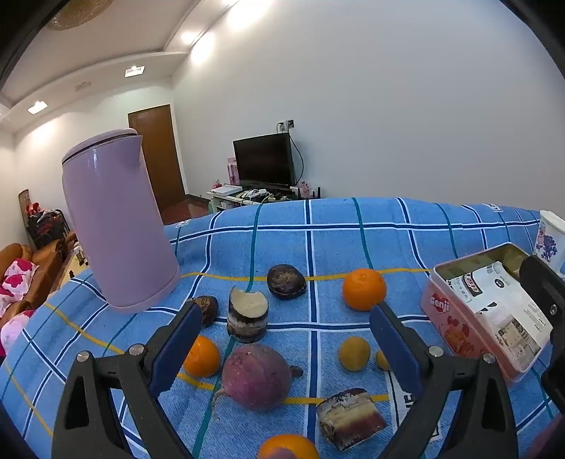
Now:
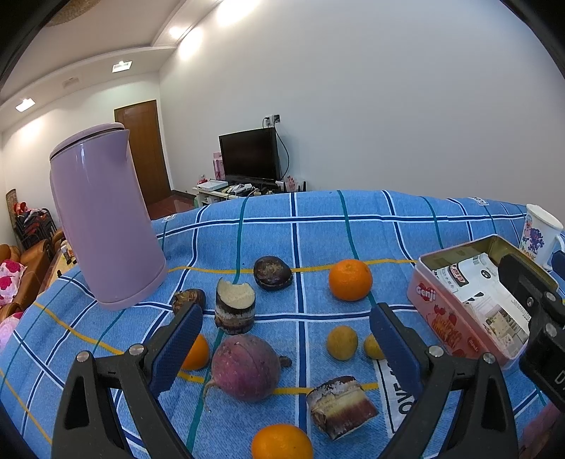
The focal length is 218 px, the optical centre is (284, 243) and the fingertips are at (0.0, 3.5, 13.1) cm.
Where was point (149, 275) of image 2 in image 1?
[161, 281]
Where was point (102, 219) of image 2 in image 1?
[114, 223]
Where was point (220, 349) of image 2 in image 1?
[231, 358]
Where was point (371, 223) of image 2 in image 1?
[386, 231]
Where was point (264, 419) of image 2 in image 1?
[272, 428]
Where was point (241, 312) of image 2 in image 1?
[254, 321]
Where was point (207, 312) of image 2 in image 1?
[219, 319]
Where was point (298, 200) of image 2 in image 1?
[313, 208]
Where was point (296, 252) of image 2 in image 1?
[310, 260]
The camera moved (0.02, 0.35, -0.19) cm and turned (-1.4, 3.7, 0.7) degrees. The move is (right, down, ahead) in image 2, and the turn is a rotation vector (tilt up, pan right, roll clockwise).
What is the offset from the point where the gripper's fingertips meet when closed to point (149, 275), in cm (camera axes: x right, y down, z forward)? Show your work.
Same point in image 1: (161, 281)
Lens distortion: too large to triangulate
Depth by eye ≈ 26.0 cm
Right of the camera ≈ -18.9 cm
Down from the camera ≈ 4.5 cm
Offset = (right, down, depth) - fingertips = (-18.9, 4.5, 26.0) - (0.0, 3.5, 13.1) = (-18.9, 1.0, 12.9) cm
Would closing now pinch that exact spot? no
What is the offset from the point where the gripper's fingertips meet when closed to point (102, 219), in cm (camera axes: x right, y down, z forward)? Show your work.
Same point in image 1: (114, 223)
Lens distortion: too large to triangulate
Depth by eye ≈ 19.8 cm
Right of the camera ≈ -22.6 cm
Down from the camera ≈ -3.0 cm
Offset = (right, down, depth) - fingertips = (-22.6, -3.0, 19.8) - (0.0, 3.5, 13.1) = (-22.6, -6.5, 6.7) cm
Would closing now pinch that exact spot? no
